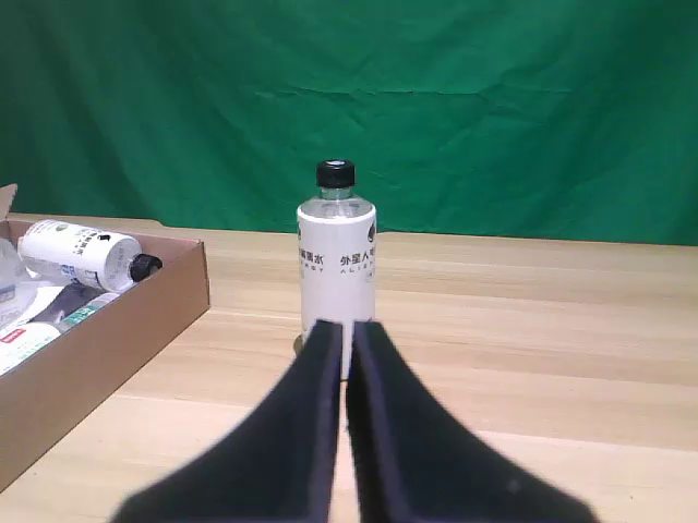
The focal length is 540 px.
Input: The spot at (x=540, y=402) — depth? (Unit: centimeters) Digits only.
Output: 44.1
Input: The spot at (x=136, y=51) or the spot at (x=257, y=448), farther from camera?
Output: spot at (x=136, y=51)
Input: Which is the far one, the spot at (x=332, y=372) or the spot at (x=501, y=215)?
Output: spot at (x=501, y=215)
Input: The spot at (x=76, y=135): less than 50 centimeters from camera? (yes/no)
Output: No.
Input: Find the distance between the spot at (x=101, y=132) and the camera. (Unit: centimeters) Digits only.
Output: 105.4
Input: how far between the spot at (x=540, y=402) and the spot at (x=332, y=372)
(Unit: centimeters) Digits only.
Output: 39.7
